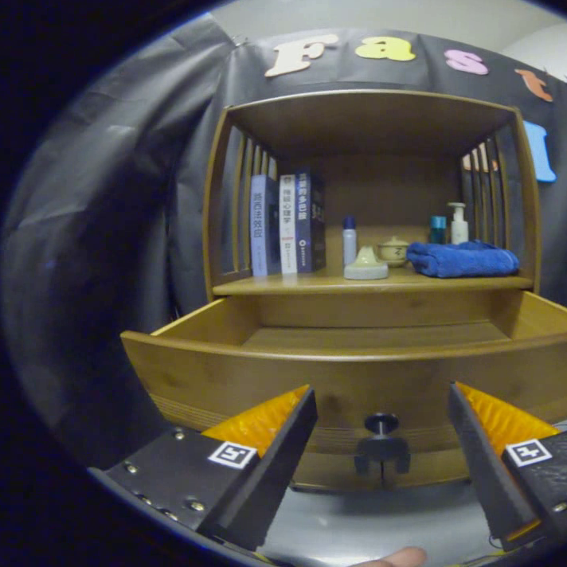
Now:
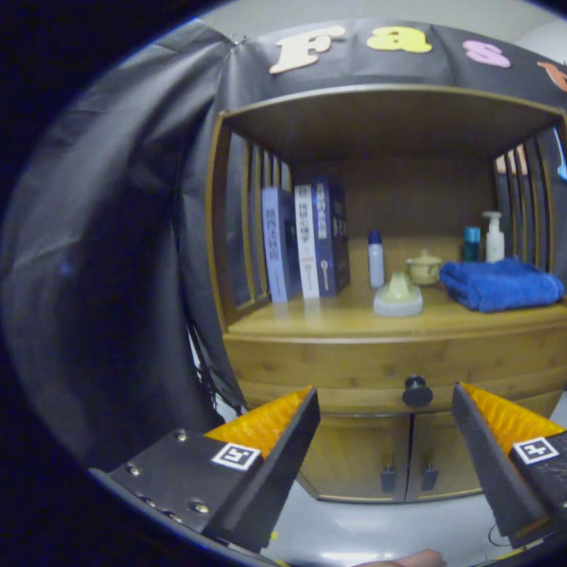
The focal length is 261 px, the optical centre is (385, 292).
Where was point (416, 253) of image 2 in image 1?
[387, 239]
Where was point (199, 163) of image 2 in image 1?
[194, 155]
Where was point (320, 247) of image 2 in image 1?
[300, 227]
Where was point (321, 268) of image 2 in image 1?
[299, 246]
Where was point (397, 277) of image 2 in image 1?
[366, 249]
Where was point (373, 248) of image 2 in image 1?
[348, 232]
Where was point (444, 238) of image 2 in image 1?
[414, 228]
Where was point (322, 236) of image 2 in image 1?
[302, 217]
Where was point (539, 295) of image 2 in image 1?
[494, 263]
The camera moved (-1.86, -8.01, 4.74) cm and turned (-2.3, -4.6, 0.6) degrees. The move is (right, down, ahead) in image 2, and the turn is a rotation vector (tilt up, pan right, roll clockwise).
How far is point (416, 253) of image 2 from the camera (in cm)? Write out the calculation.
In image 1: (387, 239)
Lens distortion: too large to triangulate
Depth ~ 65.2 cm
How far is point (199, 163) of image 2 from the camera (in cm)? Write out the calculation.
In image 1: (194, 155)
Lens distortion: too large to triangulate
Depth ~ 49.4 cm
